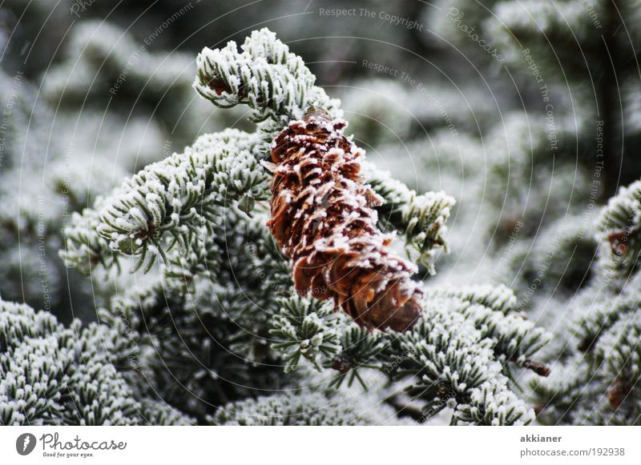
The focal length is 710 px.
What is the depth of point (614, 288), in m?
0.399
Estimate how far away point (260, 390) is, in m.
0.378
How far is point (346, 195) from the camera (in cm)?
28.8
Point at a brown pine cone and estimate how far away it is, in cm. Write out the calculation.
Pixel: (337, 227)
Edge pixels: (289, 123), (393, 330)
Size in pixels = sqrt((393 - 289)**2 + (330 - 123)**2) = 232 px
True size ~ 9.3 cm
Distance = focal length * true size / size in pixels = 710 * 9.3 / 232 = 28.5 cm
